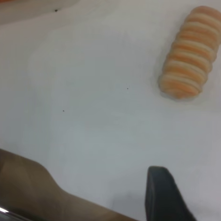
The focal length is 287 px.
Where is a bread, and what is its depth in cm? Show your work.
Location: (190, 52)
Opposite edges: (172, 44), (213, 61)
Apparent size = sqrt((213 - 172)^2 + (61 - 44)^2) = 44 px
Physical size ≈ 6.2 cm
Distance from the camera = focal length * physical size / apparent size = 287 * 6.2 / 44 = 40.4 cm
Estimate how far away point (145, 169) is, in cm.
40.3
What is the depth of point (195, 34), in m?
0.41
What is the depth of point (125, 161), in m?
0.41
